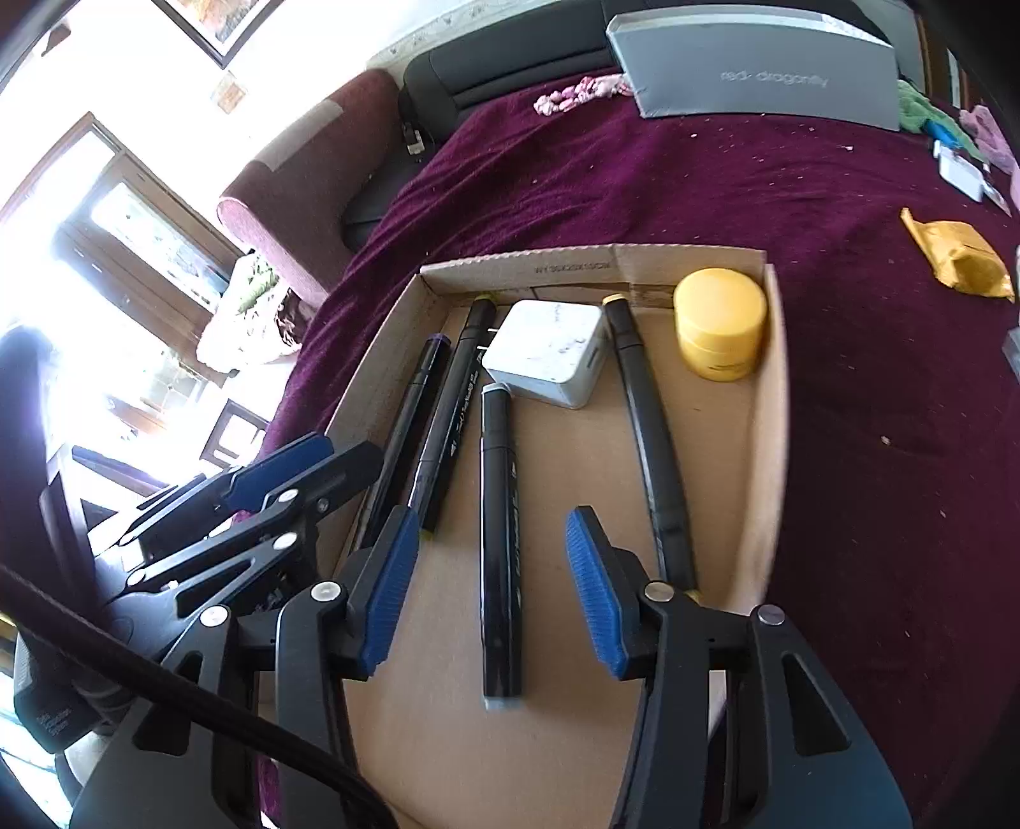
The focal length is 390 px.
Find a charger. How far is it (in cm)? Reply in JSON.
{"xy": [549, 361], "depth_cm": 16.7}
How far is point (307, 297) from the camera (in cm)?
125.7
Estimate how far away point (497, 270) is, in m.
0.205
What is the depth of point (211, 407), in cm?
120.1
